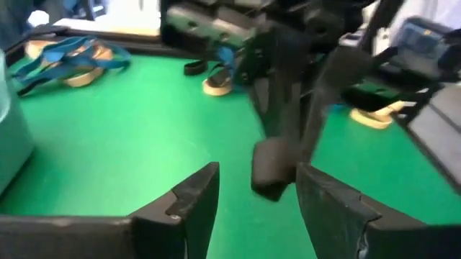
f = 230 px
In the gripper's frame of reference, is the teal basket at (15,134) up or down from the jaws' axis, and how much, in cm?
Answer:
down: 3.1
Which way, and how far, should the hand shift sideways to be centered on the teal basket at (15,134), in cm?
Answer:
left: 24.1
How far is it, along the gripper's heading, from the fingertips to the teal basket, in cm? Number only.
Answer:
13.2
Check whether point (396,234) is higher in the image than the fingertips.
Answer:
no
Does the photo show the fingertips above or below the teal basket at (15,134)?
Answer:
below
